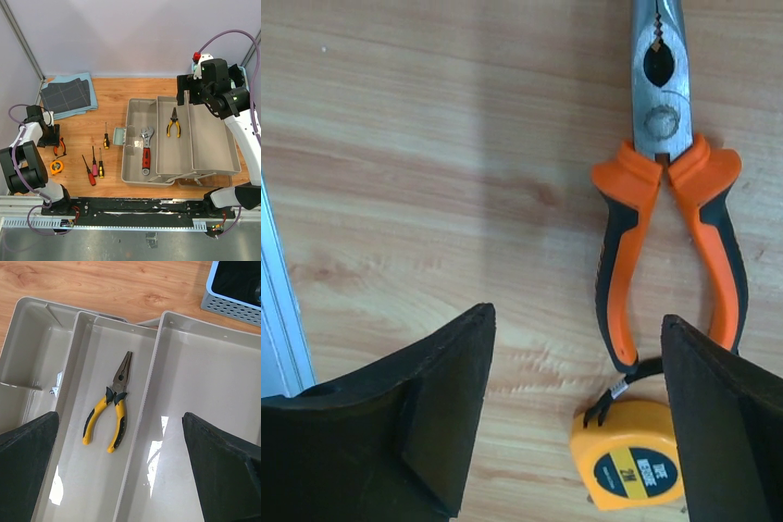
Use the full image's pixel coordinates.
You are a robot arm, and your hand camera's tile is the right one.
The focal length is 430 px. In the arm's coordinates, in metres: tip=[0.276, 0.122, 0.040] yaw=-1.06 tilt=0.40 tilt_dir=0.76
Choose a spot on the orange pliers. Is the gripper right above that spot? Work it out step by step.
Orange pliers: pixel (664, 131)
Spot straight below the gripper: (585, 275)
Error right in the picture ~ 0.024 m
Error up in the picture ~ 0.062 m
Picture right, in the arm's axes = (cos(yaw), sin(yaw)) = (cos(-1.06), sin(-1.06)) = (0.489, -0.872)
Picture up, in the arm's axes = (-sin(yaw), cos(yaw)) = (0.872, 0.489)
Move = error right * picture right + error up * picture up = 0.024 * (0.489, -0.872) + 0.062 * (0.872, 0.489) = (0.066, 0.009) m
Goal = tip + move = (0.276, 0.122) + (0.066, 0.009) = (0.342, 0.131) m
Length of the move = sqrt(0.066**2 + 0.009**2) = 0.067 m
Lined up (within 0.02 m)? 0.067 >= 0.02, so no
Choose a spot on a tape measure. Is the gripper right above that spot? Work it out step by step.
Tape measure: pixel (632, 468)
Spot straight below the gripper: (585, 275)
Error right in the picture ~ 0.027 m
Error up in the picture ~ -0.095 m
Picture right, in the arm's axes = (cos(yaw), sin(yaw)) = (cos(-1.06), sin(-1.06)) = (0.489, -0.872)
Picture up, in the arm's axes = (-sin(yaw), cos(yaw)) = (0.872, 0.489)
Move = error right * picture right + error up * picture up = 0.027 * (0.489, -0.872) + (-0.095) * (0.872, 0.489) = (-0.070, -0.070) m
Goal = tip + move = (0.276, 0.122) + (-0.070, -0.070) = (0.206, 0.052) m
Length of the move = sqrt((-0.070)**2 + (-0.070)**2) = 0.099 m
Lined up (within 0.02 m)? 0.099 >= 0.02, so no
